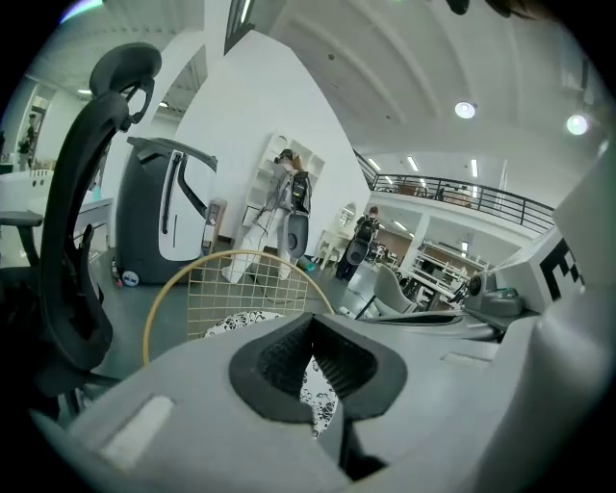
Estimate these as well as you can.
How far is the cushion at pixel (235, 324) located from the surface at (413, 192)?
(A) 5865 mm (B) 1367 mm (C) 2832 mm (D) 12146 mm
(A) 5865 mm
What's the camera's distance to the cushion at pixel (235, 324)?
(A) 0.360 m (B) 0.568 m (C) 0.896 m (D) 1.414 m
(A) 0.360 m
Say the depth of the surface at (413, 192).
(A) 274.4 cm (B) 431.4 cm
(B) 431.4 cm
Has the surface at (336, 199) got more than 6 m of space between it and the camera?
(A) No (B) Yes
(A) No
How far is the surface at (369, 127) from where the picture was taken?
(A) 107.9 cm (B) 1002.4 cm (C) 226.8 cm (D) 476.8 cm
(D) 476.8 cm
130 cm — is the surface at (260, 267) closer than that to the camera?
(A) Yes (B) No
(B) No
